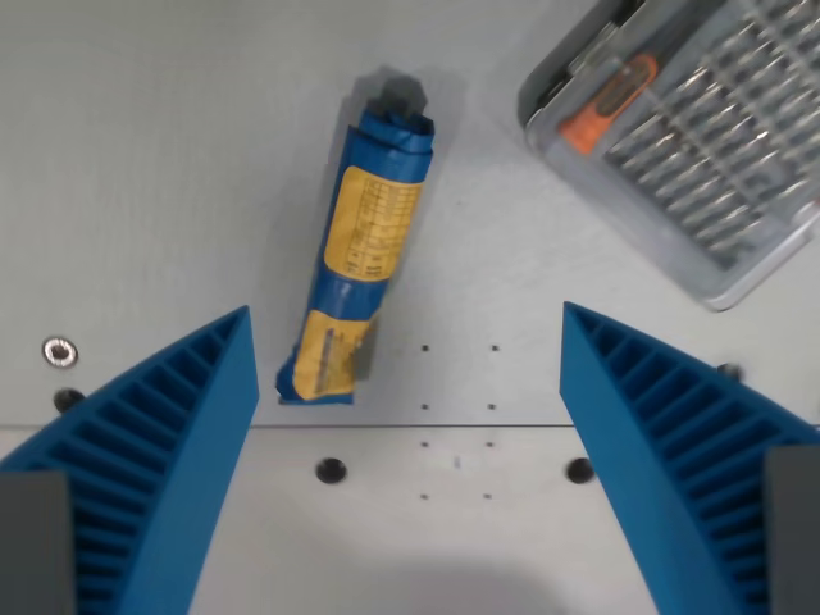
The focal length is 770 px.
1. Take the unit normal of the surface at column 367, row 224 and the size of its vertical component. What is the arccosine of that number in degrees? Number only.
6
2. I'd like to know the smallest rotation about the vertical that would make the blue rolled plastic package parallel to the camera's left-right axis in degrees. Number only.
73
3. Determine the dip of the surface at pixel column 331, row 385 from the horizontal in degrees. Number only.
31
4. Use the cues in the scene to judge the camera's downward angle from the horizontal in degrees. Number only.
63
